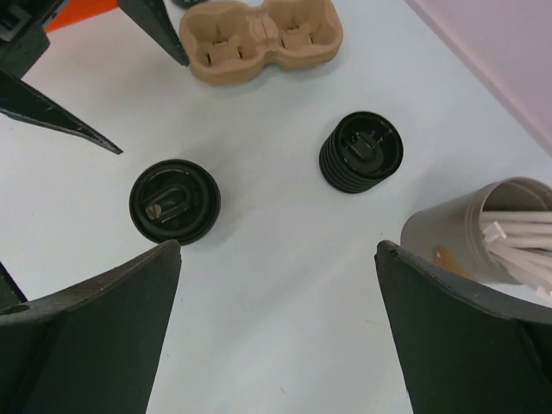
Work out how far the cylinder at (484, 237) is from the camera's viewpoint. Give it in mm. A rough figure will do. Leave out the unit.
313
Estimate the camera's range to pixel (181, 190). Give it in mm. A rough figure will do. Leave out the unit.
331
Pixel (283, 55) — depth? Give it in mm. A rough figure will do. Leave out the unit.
437
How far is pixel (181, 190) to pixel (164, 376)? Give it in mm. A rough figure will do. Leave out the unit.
226
